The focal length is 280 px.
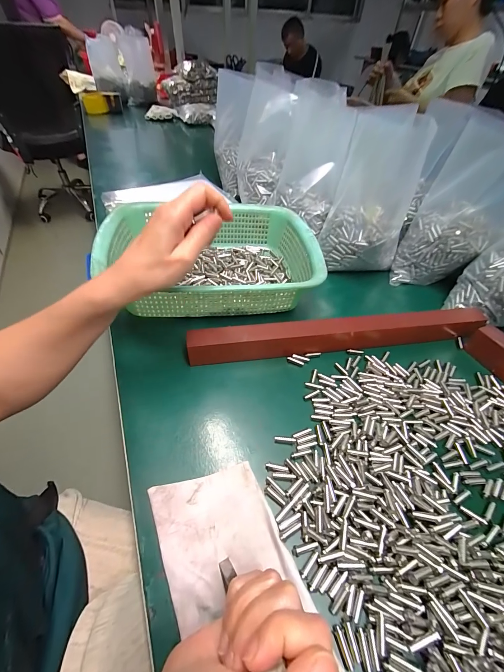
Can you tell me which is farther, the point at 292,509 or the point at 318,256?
the point at 318,256

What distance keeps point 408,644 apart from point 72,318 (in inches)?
13.77

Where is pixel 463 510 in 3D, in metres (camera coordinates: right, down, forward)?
(0.187, 0.154, 0.246)

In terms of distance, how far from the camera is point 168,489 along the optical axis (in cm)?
24.5

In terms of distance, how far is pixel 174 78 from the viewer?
3.671ft

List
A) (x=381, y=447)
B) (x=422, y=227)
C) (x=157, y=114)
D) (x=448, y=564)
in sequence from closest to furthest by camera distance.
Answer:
(x=448, y=564)
(x=381, y=447)
(x=422, y=227)
(x=157, y=114)

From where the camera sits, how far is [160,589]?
20.4 centimetres

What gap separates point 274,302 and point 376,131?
11.74 inches

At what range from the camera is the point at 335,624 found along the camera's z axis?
0.196 metres

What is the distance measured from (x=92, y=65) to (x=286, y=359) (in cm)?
163.1

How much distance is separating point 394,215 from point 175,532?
1.643 feet

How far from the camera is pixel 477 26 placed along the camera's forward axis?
37.66 inches

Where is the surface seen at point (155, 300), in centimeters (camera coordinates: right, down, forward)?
(-11.9, -4.3, 34.3)

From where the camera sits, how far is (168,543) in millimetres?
220

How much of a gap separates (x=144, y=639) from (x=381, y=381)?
1.078 ft

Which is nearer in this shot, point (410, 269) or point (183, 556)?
point (183, 556)

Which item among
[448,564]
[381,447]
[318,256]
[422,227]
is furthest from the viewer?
[422,227]

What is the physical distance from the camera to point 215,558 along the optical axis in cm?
21.6

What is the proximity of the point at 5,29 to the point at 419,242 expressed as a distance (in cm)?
206.2

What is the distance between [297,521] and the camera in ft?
0.767

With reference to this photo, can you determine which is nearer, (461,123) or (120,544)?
(120,544)

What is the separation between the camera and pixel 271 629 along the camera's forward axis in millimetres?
132

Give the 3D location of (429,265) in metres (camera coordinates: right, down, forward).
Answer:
(0.285, -0.113, 0.449)
